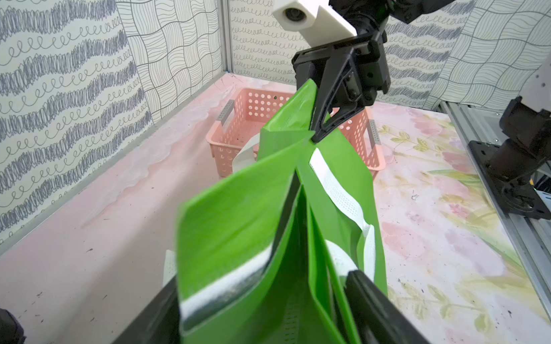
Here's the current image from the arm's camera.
**Question:** the camera and the spot at x=223, y=158 more than 180 mm apart?
**Answer:** yes

**Question:** Depth comparison between the spot at x=319, y=93 and the spot at x=510, y=270: which is farther?
**Answer:** The spot at x=510, y=270 is further away.

**Question:** Estimate the true distance between the spot at x=488, y=176 and the spot at x=424, y=58.
**Answer:** ~366 mm

**Question:** The spot at x=238, y=91 is how far from the camera?
**Answer:** The camera is 502 mm from the spot at x=238, y=91.

**Question:** Note to self: check how much farther the spot at x=488, y=176 is from the camera than the spot at x=68, y=131.
**Answer:** Roughly 86 mm farther from the camera.

**Question:** distance camera the spot at x=424, y=58
**Answer:** Somewhere near 647 mm.

**Question:** Q: distance between the spot at x=319, y=93 and the spot at x=238, y=91?
**Answer:** Somewhere around 327 mm.

